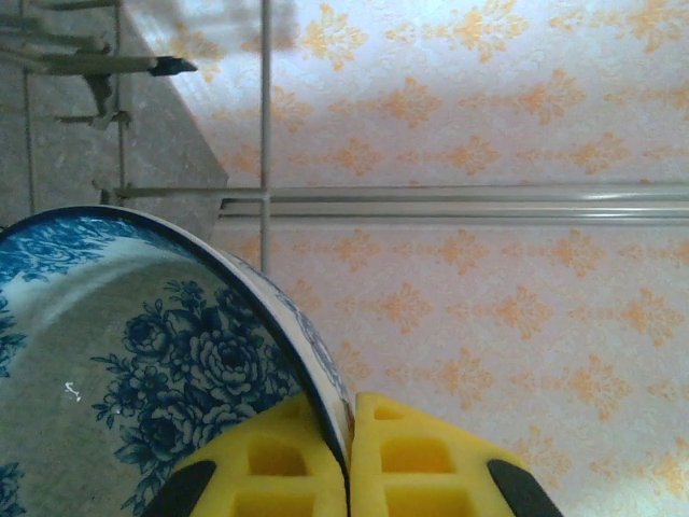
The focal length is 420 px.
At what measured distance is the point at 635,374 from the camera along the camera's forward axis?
15.64 inches

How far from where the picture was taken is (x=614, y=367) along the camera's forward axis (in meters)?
0.403

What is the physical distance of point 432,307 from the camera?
0.459 metres

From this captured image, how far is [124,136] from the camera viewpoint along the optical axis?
0.735 feet

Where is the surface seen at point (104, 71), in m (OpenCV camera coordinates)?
(-0.123, -0.092, 0.210)

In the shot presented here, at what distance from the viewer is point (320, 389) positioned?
0.229ft

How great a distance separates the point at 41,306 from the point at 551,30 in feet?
1.206

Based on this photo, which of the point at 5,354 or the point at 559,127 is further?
the point at 559,127

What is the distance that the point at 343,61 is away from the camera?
1.197ft

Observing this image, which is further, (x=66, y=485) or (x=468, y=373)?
(x=468, y=373)

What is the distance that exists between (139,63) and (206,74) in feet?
0.675

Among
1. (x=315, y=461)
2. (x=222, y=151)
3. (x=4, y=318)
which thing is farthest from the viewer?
(x=222, y=151)

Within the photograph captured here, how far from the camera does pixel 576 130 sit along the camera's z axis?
1.316 ft

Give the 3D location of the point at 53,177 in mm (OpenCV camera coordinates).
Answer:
(-193, -51, 273)

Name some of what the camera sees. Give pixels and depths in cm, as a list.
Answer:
- blue-flowered bowl (141, 357): 12.5 cm

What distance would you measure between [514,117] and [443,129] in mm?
67

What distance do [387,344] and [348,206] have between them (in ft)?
0.558

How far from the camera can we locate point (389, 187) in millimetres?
501
